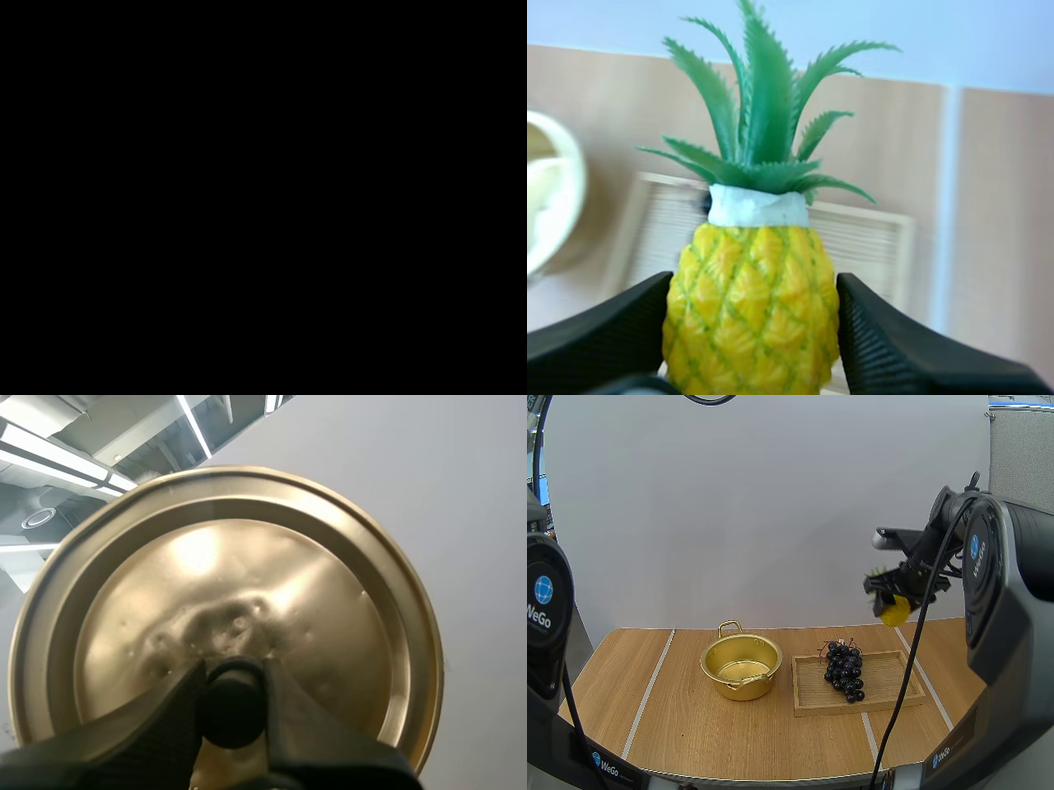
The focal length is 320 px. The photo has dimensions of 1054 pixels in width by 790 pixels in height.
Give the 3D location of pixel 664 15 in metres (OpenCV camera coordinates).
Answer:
(-0.123, -0.179, 0.304)

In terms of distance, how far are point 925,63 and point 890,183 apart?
0.398ft

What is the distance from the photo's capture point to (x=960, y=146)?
0.312m

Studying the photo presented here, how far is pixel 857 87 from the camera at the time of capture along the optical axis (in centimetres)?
33.8

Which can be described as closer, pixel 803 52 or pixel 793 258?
pixel 793 258

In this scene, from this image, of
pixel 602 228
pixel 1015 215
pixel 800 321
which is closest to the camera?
pixel 800 321

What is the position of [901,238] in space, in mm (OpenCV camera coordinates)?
(94, 33, 276)

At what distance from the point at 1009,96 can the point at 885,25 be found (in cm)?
15.5

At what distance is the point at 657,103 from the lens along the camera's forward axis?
356 millimetres

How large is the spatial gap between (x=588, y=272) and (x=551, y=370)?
30.1cm

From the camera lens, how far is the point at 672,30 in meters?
0.326

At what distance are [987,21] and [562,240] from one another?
0.388 m

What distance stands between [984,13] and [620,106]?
0.363m

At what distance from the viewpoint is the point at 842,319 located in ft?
0.351

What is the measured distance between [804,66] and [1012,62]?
0.640ft

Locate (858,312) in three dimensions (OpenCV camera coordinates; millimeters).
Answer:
(19, 32, 91)

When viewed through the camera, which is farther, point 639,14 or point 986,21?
point 639,14

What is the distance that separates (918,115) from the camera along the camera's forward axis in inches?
12.77

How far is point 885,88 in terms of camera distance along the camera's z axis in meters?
0.335

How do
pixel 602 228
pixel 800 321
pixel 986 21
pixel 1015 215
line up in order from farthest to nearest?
pixel 602 228, pixel 1015 215, pixel 986 21, pixel 800 321

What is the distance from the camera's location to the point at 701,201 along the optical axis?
1.032ft

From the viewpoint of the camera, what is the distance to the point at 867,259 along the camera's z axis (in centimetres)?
28.7

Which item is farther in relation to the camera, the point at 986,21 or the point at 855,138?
the point at 855,138
